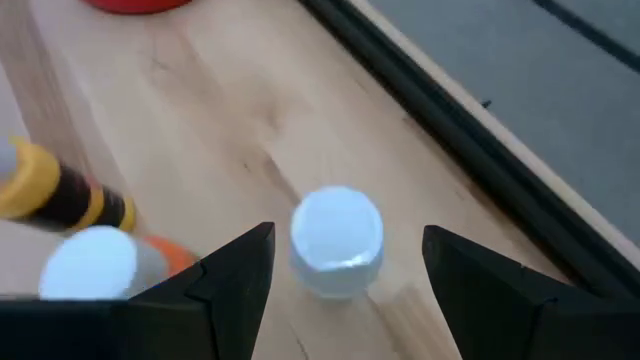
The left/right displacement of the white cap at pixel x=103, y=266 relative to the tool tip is 71 mm to the left.
